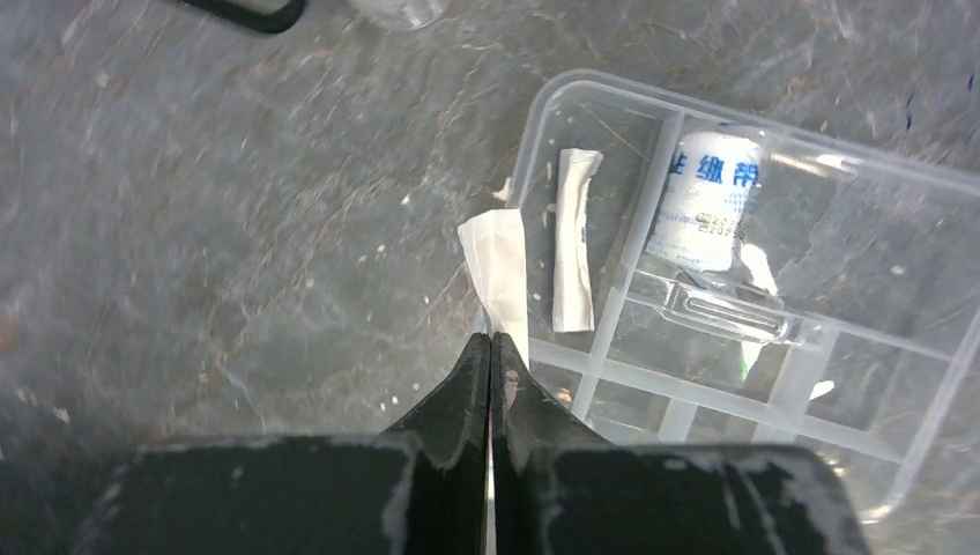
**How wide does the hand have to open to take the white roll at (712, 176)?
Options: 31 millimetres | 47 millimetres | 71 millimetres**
31 millimetres

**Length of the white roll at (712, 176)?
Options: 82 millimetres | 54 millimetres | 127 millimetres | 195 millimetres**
54 millimetres

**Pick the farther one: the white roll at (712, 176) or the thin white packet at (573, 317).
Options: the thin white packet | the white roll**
the thin white packet

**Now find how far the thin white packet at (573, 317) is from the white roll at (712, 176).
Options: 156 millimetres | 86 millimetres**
86 millimetres

